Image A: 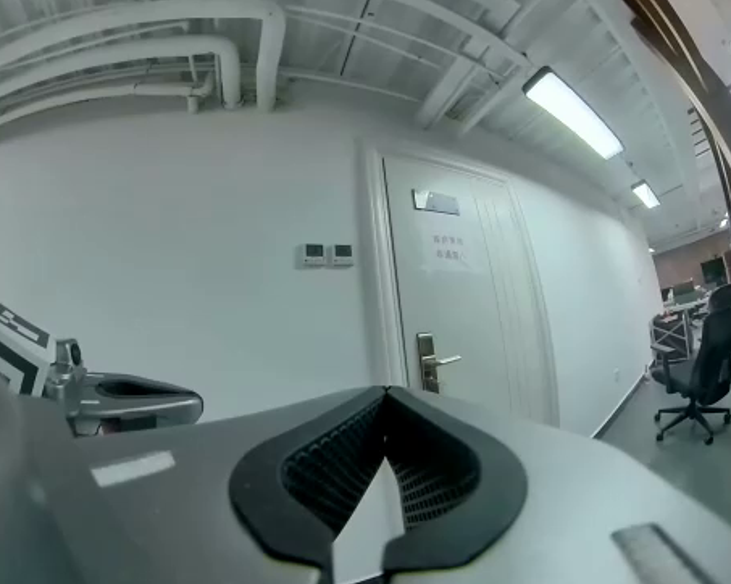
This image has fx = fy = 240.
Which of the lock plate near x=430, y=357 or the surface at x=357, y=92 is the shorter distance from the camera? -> the lock plate near x=430, y=357
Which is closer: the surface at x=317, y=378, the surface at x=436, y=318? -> the surface at x=317, y=378
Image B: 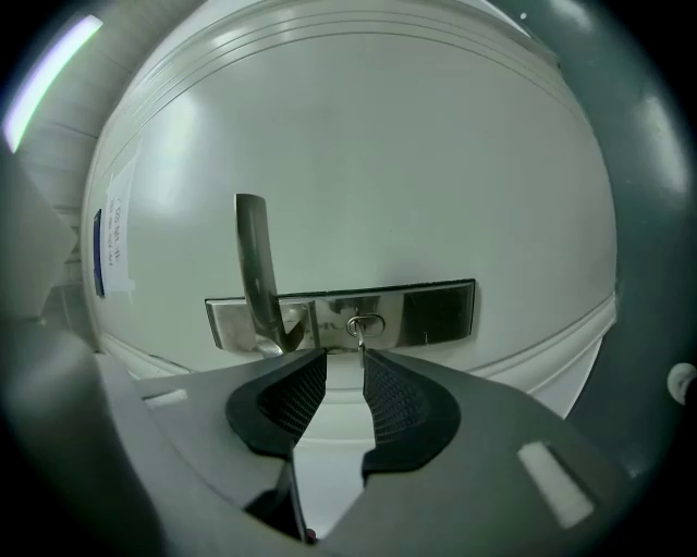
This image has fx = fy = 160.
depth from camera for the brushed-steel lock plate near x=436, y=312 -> 15.6 cm
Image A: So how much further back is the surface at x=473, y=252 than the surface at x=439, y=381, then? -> 18.3 cm
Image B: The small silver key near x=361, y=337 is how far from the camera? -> 15.9 cm
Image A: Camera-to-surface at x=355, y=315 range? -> 90.2 cm
